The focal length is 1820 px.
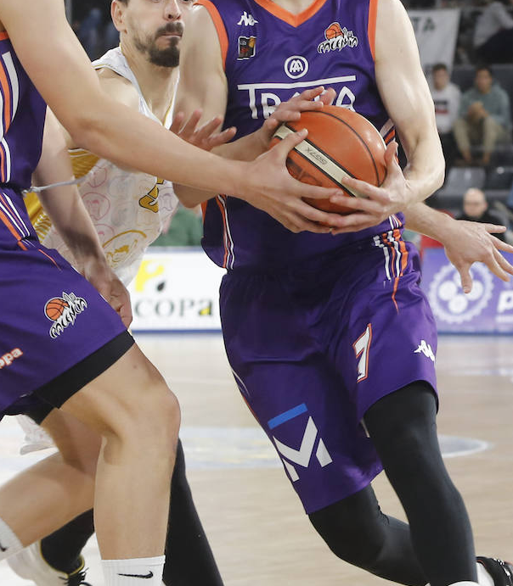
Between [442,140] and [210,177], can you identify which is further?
[442,140]

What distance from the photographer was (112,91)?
5271 mm

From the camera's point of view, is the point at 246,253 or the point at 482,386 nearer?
the point at 246,253

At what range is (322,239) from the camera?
189 inches

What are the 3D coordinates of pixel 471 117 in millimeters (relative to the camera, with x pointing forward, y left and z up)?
(21035, -2480, 2026)

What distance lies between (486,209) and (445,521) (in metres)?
14.8

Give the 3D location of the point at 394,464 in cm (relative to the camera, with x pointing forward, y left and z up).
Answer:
(445, -33, -42)

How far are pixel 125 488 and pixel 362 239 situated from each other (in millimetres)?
1000

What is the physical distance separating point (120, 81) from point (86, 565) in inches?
68.6

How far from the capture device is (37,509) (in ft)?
15.6

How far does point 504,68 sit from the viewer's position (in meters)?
22.1

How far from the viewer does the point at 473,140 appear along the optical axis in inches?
827

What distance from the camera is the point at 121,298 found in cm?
497

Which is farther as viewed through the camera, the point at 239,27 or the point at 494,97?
the point at 494,97

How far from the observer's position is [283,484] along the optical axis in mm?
8805

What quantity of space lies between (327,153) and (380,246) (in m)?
0.52

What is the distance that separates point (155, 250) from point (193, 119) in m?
14.6

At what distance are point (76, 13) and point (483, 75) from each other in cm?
534

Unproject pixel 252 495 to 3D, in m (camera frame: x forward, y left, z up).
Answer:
(8.41, 0.02, -0.93)

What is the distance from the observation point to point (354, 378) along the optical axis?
460cm

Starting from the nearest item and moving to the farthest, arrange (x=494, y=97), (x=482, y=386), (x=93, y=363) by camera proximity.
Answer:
(x=93, y=363) < (x=482, y=386) < (x=494, y=97)

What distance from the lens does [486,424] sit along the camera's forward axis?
11169 millimetres

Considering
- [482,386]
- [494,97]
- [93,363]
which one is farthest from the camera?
[494,97]
